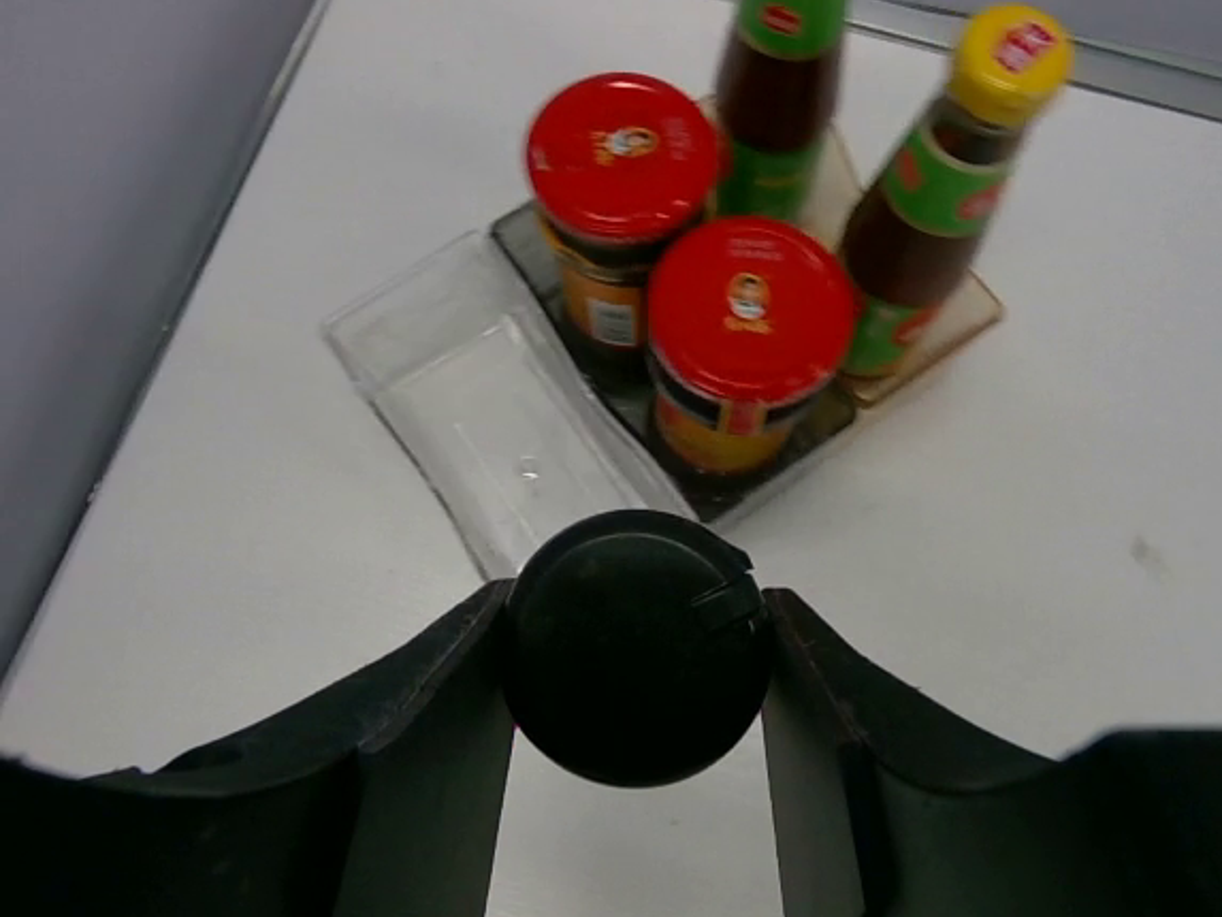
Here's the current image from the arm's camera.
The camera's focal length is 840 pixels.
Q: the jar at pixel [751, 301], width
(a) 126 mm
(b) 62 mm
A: b
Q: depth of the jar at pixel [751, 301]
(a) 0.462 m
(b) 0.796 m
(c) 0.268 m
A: c
